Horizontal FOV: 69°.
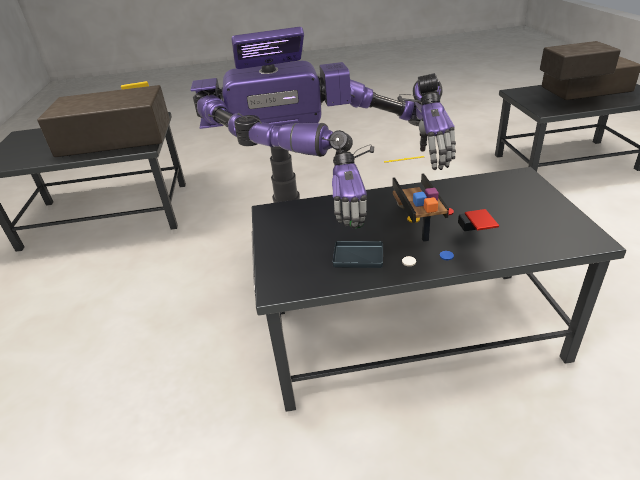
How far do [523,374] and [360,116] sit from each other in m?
3.828

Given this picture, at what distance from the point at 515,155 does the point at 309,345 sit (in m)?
2.927

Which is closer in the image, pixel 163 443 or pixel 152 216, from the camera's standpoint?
pixel 163 443

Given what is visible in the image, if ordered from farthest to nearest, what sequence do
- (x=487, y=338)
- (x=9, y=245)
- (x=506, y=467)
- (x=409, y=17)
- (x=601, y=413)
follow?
(x=409, y=17) > (x=9, y=245) > (x=487, y=338) > (x=601, y=413) > (x=506, y=467)

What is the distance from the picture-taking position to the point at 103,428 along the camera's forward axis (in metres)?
2.372

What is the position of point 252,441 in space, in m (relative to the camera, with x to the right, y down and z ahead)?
(-0.324, 0.966, 2.249)

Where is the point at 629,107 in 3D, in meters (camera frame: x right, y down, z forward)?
(2.387, -1.022, 3.619)

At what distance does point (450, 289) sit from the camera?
3.003 metres

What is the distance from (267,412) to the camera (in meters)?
2.373

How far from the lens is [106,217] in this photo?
371.3 centimetres

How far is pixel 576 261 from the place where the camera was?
6.577 ft

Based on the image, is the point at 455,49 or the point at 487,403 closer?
the point at 487,403

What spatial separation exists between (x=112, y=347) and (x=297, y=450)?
1348mm

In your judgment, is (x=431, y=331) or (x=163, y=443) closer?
(x=163, y=443)

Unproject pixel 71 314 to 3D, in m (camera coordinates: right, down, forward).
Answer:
(-1.638, 0.491, 3.094)

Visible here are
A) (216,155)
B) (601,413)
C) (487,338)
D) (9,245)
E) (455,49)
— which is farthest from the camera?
(455,49)

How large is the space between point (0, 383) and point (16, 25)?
6623 mm

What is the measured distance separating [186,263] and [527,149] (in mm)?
3328

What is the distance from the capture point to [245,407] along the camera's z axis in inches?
94.75

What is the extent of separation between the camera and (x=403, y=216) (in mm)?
2356

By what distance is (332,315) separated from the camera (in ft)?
9.502

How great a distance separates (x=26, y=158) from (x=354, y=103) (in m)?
2.564

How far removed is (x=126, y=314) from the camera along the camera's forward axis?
3.052m
